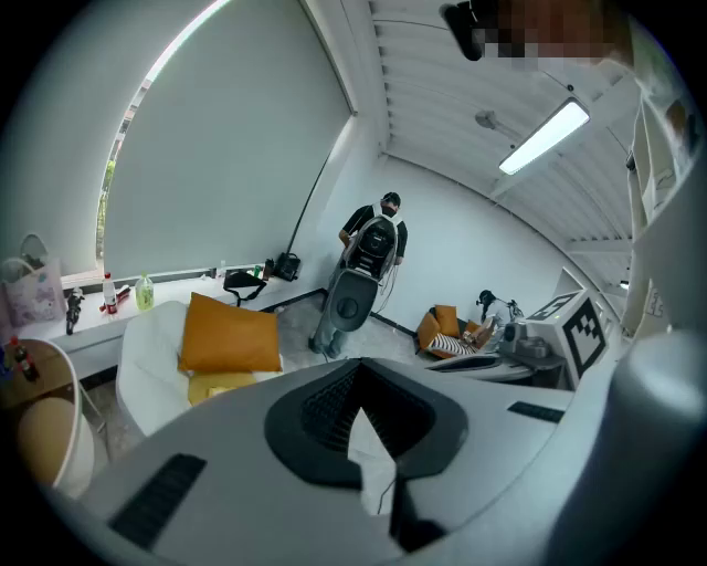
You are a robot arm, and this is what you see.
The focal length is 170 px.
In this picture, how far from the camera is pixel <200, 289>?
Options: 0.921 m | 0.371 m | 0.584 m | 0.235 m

0.921 m

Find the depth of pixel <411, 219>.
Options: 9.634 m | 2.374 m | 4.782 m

2.374 m

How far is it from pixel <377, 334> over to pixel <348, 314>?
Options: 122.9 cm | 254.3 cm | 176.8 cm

122.9 cm

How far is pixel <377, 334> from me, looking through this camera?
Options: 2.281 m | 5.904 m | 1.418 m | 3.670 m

2.281 m

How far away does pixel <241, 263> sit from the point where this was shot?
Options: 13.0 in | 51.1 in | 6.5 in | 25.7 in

51.1 in

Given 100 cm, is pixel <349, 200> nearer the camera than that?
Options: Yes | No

No

